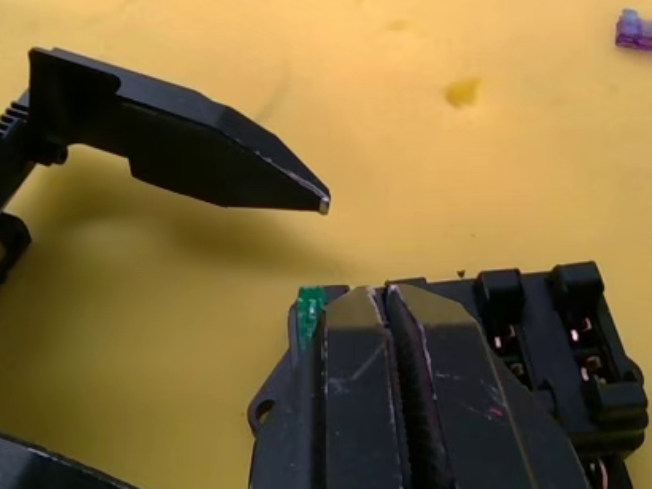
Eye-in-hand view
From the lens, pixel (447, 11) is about 21.6 cm away.
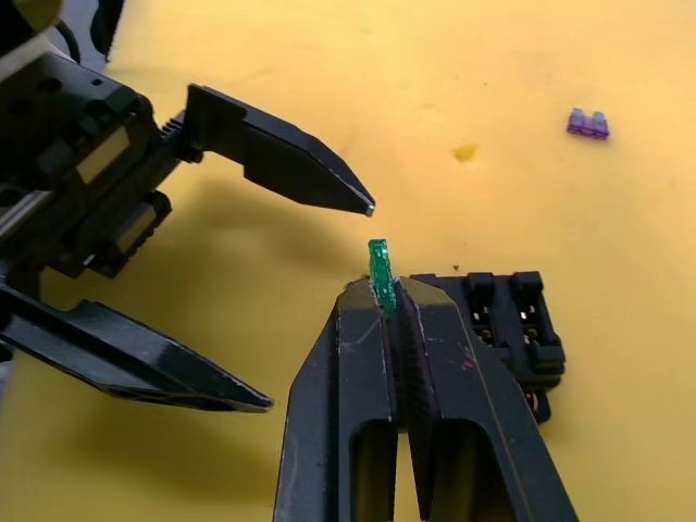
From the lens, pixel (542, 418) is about 12.8 cm away.
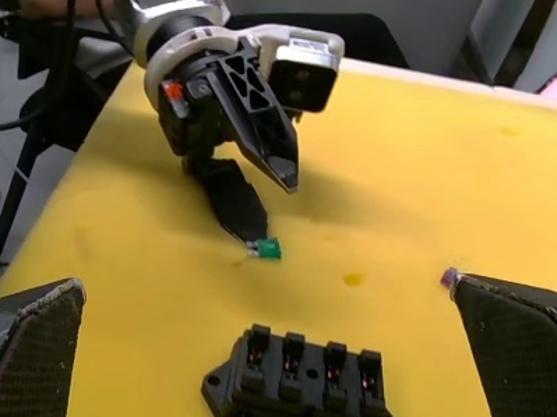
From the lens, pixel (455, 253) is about 35.7 cm away.
